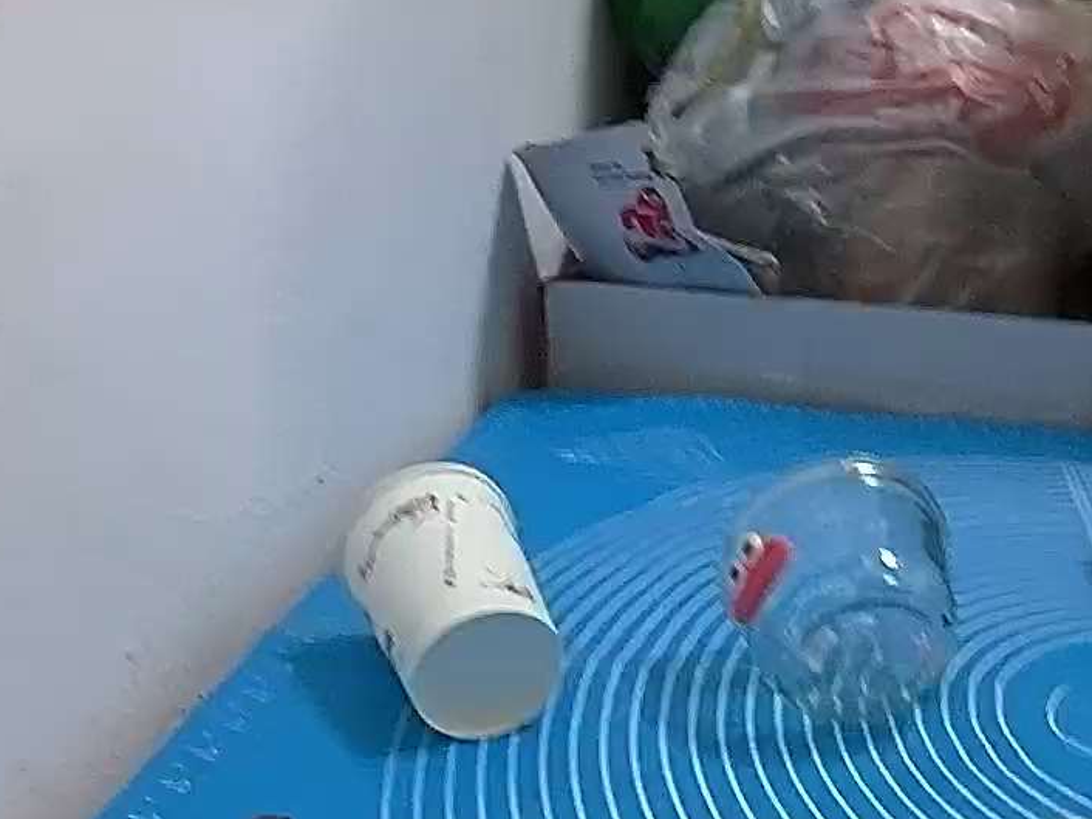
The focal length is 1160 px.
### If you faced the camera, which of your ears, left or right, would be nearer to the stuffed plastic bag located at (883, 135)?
left

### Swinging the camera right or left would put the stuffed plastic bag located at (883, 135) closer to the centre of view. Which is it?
right

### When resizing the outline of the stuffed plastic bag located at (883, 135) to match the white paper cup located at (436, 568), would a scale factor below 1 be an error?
no

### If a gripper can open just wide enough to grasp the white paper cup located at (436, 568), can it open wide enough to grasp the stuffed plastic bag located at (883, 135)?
no

